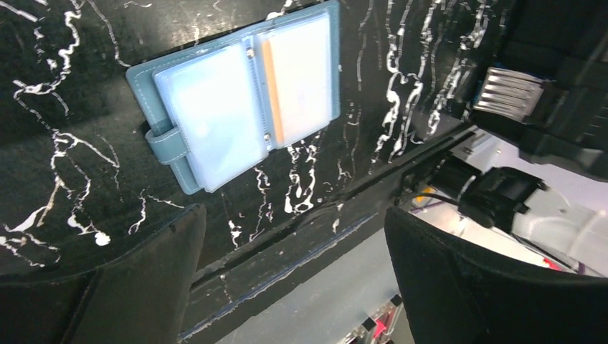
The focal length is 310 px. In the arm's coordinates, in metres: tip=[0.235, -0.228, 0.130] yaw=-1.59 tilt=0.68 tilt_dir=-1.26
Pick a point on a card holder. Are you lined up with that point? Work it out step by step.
Card holder: at (237, 96)
Where the gripper would land if lowered vertically: (208, 129)
Gap right in the picture ≈ 0.027 m
Gap up in the picture ≈ 0.016 m
Picture right, in the arm's axes = (cos(yaw), sin(yaw)) = (cos(-1.59), sin(-1.59)) = (-0.019, -1.000)
Picture up, in the arm's axes = (-sin(yaw), cos(yaw)) = (1.000, -0.019)
Move = gap right × picture right + gap up × picture up = 0.027 × (-0.019, -1.000) + 0.016 × (1.000, -0.019) = (0.015, -0.027) m
Target = tip + move = (0.235, -0.228) + (0.015, -0.027) = (0.250, -0.255) m
Length of the move = √(0.015² + (-0.027)²) = 0.031 m
Lined up (within 0.02 m)? 0.031 ≥ 0.02, so no
